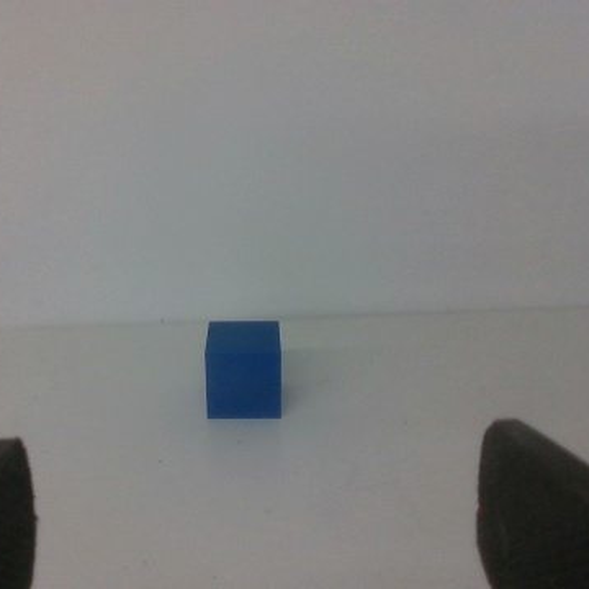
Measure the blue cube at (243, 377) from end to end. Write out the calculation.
True size ≈ 7.0 cm
Edges: (243, 321), (243, 418)
Size in pixels = 418 − 321 = 97 px
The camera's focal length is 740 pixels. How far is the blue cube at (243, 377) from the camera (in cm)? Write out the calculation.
Depth = focal length × true size / size in pixels = 740 × 7.0 / 97 = 53.4 cm
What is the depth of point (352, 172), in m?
0.598
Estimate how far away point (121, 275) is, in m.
0.629
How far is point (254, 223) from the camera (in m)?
0.613
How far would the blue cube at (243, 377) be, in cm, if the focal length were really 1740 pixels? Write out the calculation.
Depth = focal length × true size / size in pixels = 1740 × 7.0 / 97 = 125.6 cm
